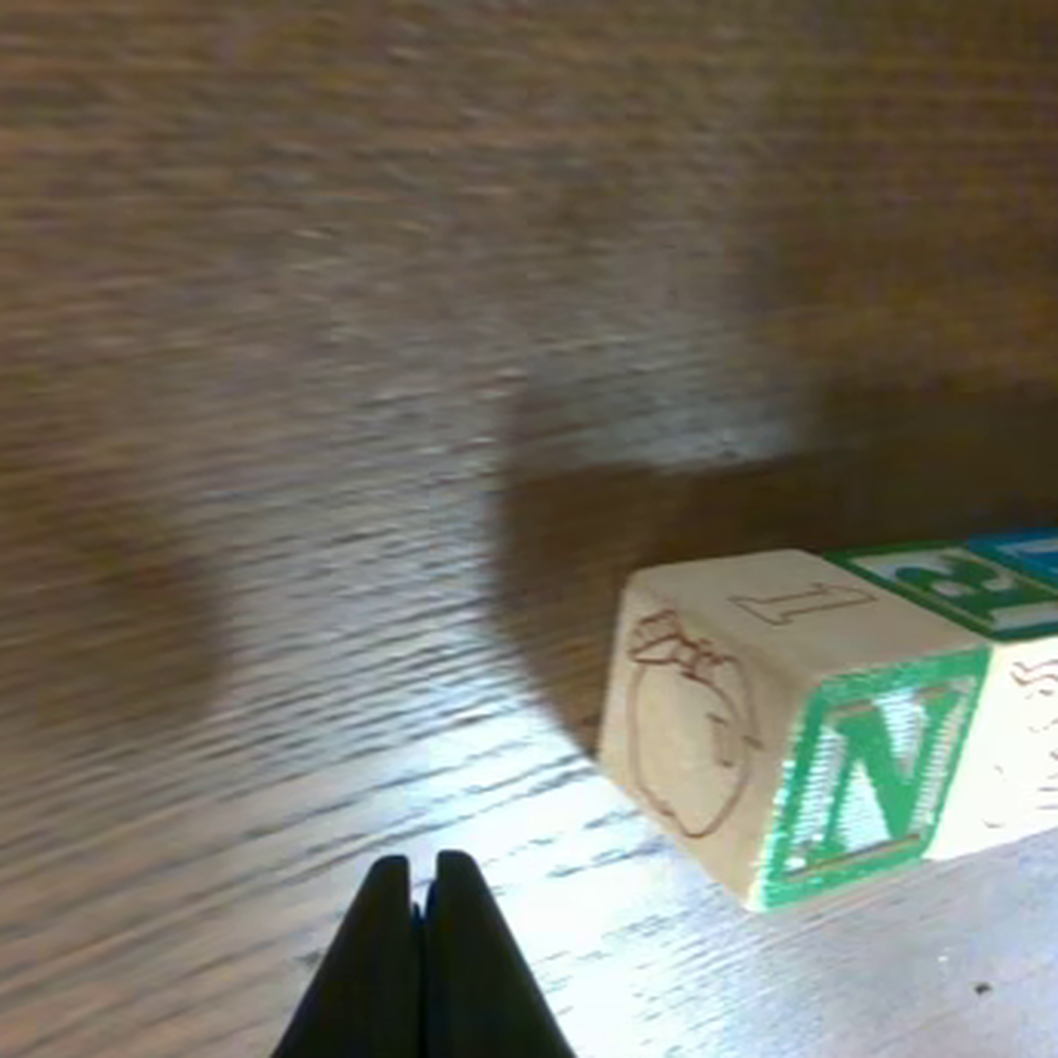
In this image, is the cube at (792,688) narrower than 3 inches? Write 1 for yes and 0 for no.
1
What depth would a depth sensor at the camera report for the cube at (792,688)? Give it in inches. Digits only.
4.0
